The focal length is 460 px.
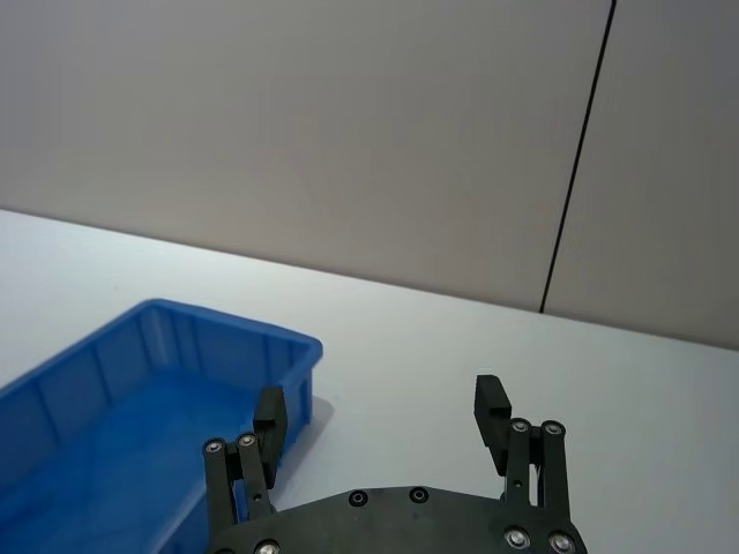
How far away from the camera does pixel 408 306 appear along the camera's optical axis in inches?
21.26

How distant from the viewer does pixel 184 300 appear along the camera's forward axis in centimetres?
54.1

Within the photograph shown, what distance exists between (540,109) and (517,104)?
0.023 meters

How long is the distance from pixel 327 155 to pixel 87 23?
14.29 inches

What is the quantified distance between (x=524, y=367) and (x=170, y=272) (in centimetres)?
45.5

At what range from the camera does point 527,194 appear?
0.487 m

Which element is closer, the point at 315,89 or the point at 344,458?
the point at 344,458

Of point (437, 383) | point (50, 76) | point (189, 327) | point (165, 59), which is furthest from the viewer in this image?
point (50, 76)

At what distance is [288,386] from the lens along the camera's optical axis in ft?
1.004

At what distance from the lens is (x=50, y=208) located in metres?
0.757

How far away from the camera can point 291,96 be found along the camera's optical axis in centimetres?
53.1

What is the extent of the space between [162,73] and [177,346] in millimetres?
373

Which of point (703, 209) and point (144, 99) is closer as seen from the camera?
point (703, 209)

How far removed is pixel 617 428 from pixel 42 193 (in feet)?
2.886

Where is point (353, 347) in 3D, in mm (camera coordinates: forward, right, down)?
(465, -14, 72)

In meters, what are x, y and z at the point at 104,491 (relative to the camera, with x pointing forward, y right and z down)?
(0.307, -0.179, 0.146)

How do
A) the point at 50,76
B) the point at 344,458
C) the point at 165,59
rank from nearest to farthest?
the point at 344,458 < the point at 165,59 < the point at 50,76

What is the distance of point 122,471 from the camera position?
0.322m

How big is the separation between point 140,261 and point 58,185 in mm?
242

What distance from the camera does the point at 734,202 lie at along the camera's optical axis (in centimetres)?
41.8

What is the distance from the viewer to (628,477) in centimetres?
32.9

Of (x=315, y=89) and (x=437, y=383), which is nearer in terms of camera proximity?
(x=437, y=383)

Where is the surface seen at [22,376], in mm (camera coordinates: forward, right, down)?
(308, -235, 68)
